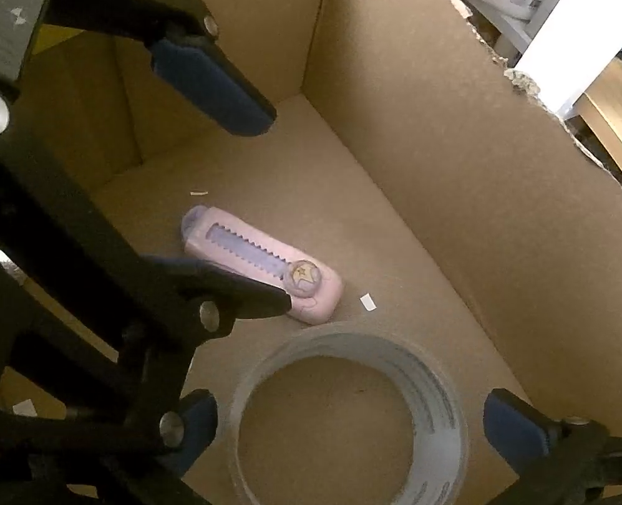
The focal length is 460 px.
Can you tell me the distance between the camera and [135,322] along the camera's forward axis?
83 mm

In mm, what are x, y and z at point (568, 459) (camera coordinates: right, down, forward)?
(46, 37, 69)

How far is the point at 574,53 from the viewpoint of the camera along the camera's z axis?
0.246 m

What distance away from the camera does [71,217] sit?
0.067 metres

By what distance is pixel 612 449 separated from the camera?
0.073 m

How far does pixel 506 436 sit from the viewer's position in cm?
10.3

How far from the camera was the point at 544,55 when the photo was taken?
268mm

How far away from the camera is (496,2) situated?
349mm

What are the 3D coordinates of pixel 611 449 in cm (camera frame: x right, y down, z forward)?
(6.0, 3.9, 7.3)

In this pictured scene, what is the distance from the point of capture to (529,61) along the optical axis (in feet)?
0.922

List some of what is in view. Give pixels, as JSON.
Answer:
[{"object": "tape roll", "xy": [351, 424]}]
